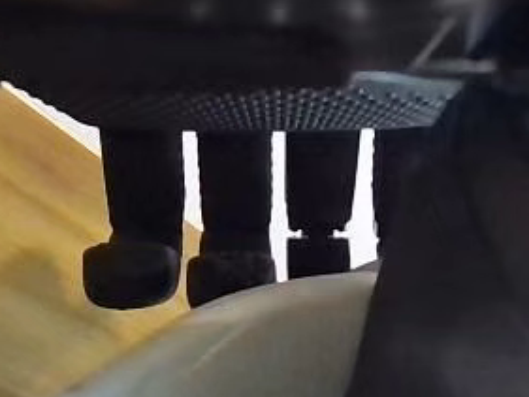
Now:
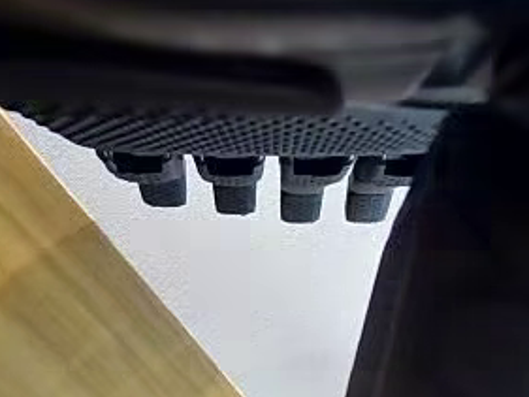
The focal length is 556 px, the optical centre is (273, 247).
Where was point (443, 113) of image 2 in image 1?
on the gripper
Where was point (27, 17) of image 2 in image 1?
on the gripper
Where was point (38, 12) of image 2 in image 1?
on the gripper
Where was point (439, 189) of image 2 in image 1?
on the gripper
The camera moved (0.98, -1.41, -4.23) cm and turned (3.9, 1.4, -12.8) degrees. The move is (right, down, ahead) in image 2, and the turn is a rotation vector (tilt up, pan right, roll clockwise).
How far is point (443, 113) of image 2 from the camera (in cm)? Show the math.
In image 1: it moves with the camera, so can't triangulate
Estimated depth: about 6.2 cm
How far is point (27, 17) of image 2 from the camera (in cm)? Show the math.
In image 1: it moves with the camera, so can't triangulate
Estimated depth: about 5.1 cm
